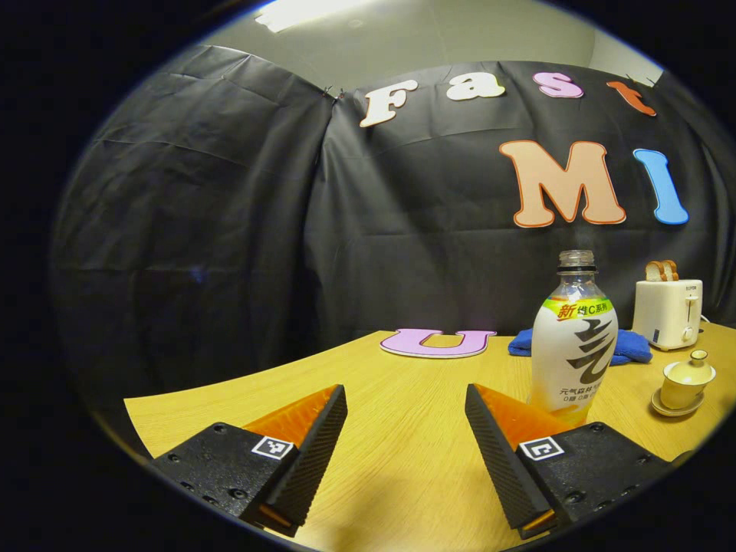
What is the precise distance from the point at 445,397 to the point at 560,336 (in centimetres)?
24.7

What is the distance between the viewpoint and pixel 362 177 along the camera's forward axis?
0.95 meters

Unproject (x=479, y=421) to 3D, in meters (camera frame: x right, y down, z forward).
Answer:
(0.056, 0.090, 0.101)

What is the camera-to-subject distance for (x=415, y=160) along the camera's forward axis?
0.82 metres

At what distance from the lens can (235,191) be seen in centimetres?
72.7

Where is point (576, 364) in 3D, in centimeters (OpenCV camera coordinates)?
(14.0, 7.1, 11.3)

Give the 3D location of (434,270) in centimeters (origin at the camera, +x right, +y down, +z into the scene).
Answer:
(22.0, -2.2, 79.6)

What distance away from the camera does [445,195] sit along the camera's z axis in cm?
75.9

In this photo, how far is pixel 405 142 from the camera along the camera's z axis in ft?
2.77

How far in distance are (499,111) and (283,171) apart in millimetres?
877

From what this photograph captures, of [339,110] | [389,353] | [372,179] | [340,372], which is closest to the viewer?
[340,372]

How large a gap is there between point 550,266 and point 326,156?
1.04 meters

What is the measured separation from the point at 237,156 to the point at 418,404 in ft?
3.25

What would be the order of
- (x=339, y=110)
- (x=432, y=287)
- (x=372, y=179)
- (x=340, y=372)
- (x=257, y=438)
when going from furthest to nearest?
(x=339, y=110) → (x=372, y=179) → (x=432, y=287) → (x=340, y=372) → (x=257, y=438)

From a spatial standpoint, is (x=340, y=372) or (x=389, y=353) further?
(x=389, y=353)

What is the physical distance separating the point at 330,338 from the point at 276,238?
467 mm

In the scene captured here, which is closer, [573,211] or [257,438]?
[257,438]

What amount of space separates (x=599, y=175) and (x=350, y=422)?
36.96 inches

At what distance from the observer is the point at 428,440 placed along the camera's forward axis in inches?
8.14

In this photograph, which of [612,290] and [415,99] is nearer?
[612,290]

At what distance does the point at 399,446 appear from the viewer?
0.20 m

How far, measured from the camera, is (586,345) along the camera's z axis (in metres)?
0.11

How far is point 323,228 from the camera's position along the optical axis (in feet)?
3.08
